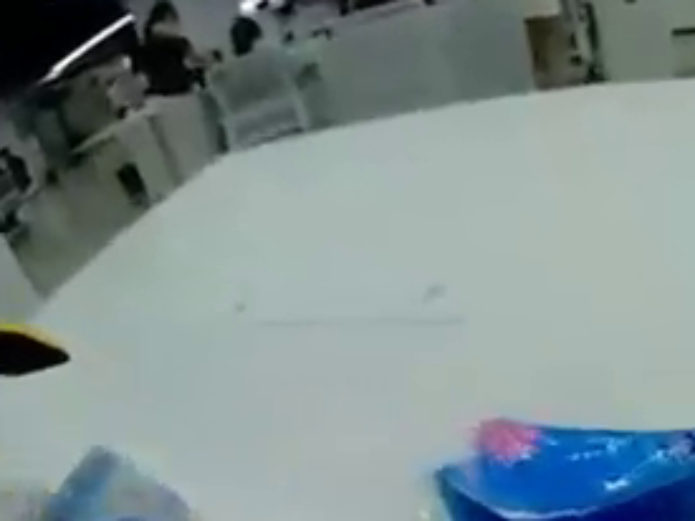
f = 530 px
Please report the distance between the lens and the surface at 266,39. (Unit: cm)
Looks like 302.1 centimeters.
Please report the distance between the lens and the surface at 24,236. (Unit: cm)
Looks like 473.3 centimeters.
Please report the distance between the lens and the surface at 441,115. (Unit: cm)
Looks like 88.4 centimeters.
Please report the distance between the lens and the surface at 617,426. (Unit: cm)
Looks like 25.1 centimeters.
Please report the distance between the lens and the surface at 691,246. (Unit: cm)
Looks like 35.5 centimeters.
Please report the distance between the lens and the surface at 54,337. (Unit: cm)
Looks like 67.1 centimeters.
